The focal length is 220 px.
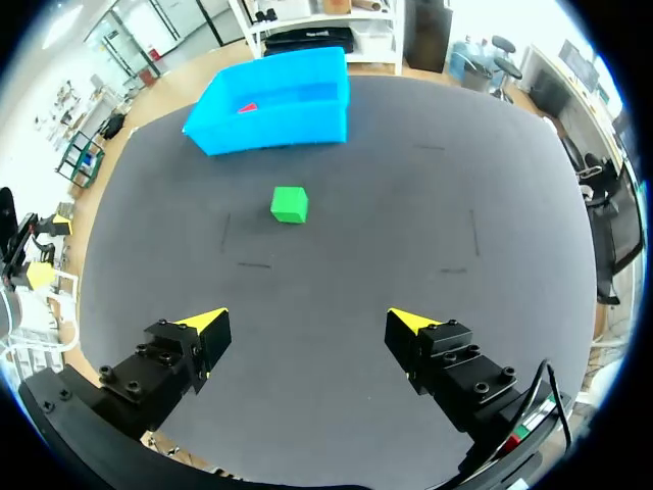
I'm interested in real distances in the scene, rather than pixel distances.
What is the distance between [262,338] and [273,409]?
89mm

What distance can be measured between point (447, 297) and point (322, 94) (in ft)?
1.13

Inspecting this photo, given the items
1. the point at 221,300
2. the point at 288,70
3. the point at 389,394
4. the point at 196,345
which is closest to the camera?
the point at 196,345

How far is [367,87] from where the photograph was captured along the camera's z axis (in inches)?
11.65

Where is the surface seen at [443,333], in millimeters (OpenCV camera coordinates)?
(54, 40, 73)

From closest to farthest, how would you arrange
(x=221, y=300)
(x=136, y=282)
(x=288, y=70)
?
(x=221, y=300) < (x=136, y=282) < (x=288, y=70)

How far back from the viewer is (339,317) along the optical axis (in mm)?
205

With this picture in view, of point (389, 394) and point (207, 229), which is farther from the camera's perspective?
point (207, 229)

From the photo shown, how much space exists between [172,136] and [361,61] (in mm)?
1620

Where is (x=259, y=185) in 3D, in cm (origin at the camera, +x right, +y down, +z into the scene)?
(-7.2, -6.8, 26.8)

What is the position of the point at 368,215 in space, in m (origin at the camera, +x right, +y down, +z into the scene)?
(0.058, -0.024, 0.231)

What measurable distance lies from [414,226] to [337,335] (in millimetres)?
141

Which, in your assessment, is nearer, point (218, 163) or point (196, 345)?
point (196, 345)

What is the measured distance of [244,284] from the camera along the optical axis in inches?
9.17

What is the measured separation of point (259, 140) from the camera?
0.871 ft

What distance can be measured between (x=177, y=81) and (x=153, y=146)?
294.5 cm

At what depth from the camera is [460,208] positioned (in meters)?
0.21

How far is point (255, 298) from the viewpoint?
22.6 cm

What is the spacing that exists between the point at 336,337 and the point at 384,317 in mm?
51

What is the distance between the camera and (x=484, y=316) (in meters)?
0.17

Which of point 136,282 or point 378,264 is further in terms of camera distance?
point 136,282

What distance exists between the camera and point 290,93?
1.033 ft

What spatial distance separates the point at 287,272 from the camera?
22.8 centimetres
